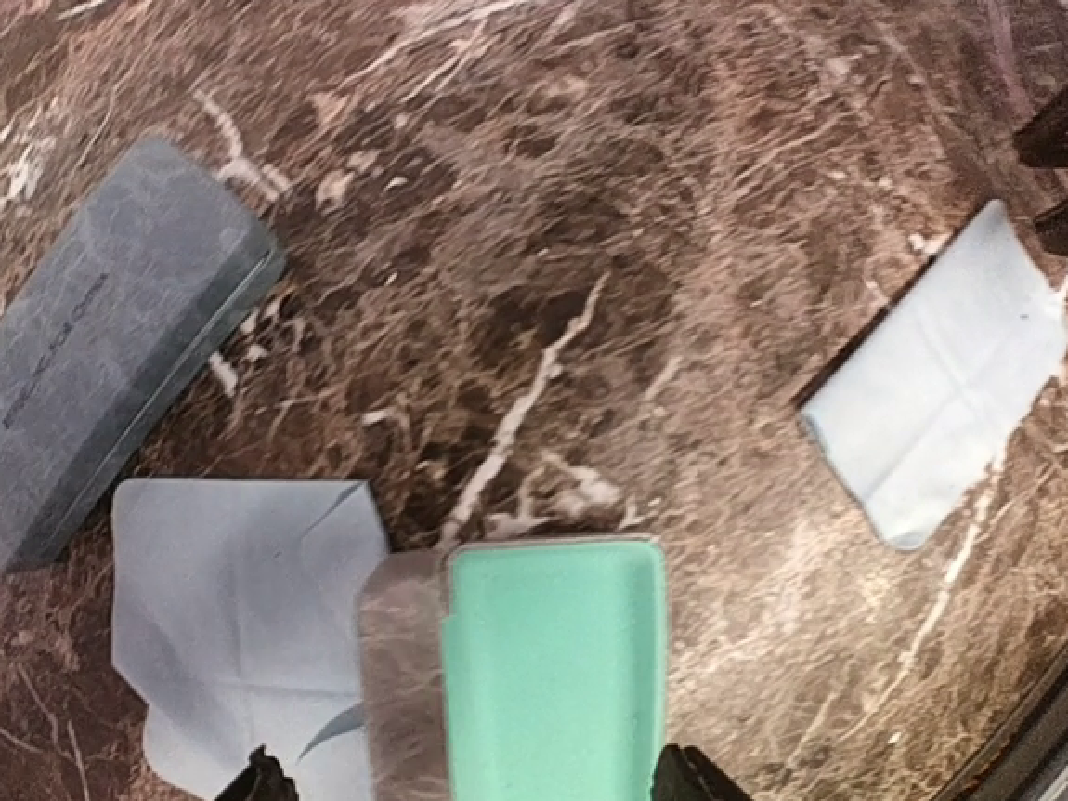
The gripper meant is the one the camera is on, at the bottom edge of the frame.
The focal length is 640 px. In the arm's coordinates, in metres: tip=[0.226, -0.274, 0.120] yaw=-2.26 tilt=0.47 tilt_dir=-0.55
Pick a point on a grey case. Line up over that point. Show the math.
Grey case: pixel (164, 261)
Where the gripper would land: (499, 639)
Offset right in the image ≈ -0.099 m
Offset up in the image ≈ 0.118 m
Image right, in the arm's axes = (cos(yaw), sin(yaw)) = (cos(-2.26), sin(-2.26)) = (-0.636, -0.772)
Image up, in the arm's axes = (-sin(yaw), cos(yaw)) = (0.772, -0.636)
Move = offset right * image right + offset up * image up = -0.099 * (-0.636, -0.772) + 0.118 * (0.772, -0.636) = (0.154, 0.001) m
Goal = tip + move = (0.226, -0.274) + (0.154, 0.001) = (0.380, -0.273) m
Distance to move = sqrt(0.154^2 + 0.001^2) = 0.154 m
Lined up before the move (within 0.02 m)? 0.154 >= 0.02, so no
